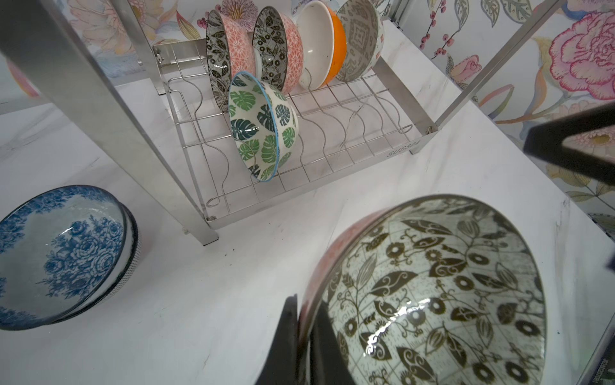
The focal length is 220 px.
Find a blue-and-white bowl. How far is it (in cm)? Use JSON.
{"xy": [63, 253], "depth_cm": 22.8}
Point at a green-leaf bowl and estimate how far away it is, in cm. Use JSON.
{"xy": [262, 130], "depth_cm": 31.3}
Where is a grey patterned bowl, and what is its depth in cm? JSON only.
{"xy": [361, 39], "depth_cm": 39.0}
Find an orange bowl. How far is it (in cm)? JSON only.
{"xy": [338, 47], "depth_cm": 31.3}
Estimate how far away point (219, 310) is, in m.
0.26
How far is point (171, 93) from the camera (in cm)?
37.1
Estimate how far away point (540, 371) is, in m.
0.11
